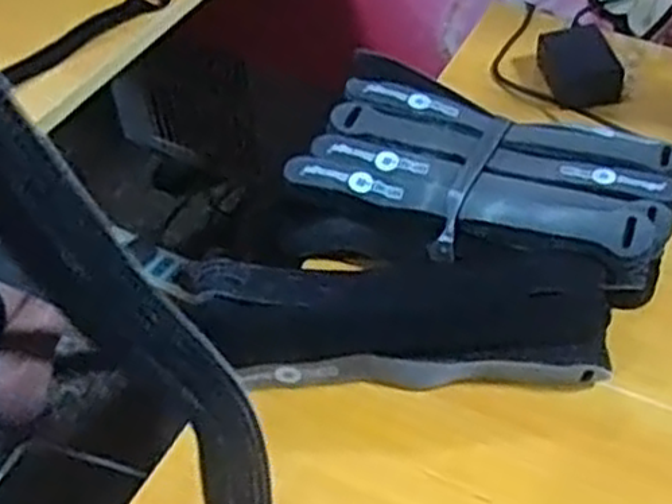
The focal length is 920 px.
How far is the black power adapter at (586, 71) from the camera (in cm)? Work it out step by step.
Edges: (537, 66), (623, 66)
Actual span: about 6.0 cm
Apparent span = 623 - 537 = 86 px
Distance from the camera = focal length * actual span / apparent span = 920 * 6.0 / 86 = 64.2 cm
